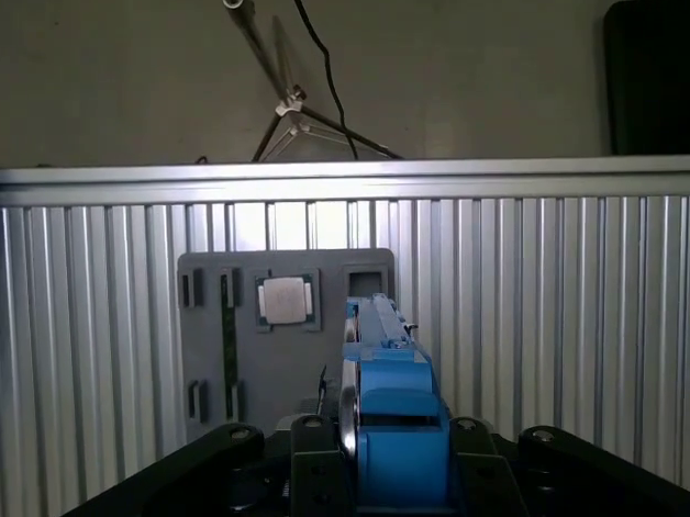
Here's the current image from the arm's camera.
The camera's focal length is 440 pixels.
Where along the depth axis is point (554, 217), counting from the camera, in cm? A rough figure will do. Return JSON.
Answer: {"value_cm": 42}
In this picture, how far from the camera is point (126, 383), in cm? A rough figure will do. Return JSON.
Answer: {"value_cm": 42}
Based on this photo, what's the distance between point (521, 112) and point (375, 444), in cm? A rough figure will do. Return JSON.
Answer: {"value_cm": 129}
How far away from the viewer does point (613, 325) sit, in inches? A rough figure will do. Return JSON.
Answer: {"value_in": 16}
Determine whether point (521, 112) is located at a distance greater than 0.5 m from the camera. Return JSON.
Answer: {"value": true}
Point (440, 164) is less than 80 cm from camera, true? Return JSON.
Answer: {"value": true}
